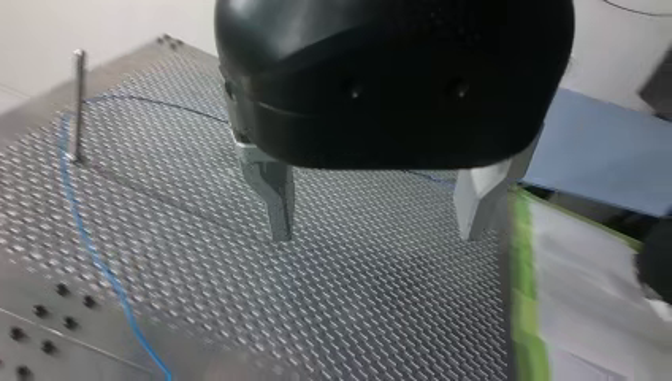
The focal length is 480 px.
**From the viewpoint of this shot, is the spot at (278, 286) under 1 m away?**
Yes.

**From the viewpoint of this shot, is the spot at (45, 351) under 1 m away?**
Yes.

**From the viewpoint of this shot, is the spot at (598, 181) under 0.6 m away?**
No.

